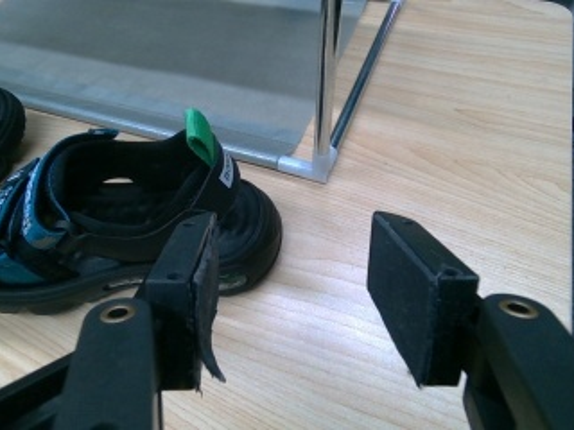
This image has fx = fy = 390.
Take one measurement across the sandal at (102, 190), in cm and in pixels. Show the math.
Real span: about 8.9 cm
Edge pixels: (96, 132), (113, 291)
Span in pixels = sqrt((113 - 96)^2 + (291 - 132)^2) = 160 px
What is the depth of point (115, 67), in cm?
37.1
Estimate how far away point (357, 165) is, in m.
0.28
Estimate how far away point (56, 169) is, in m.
0.17
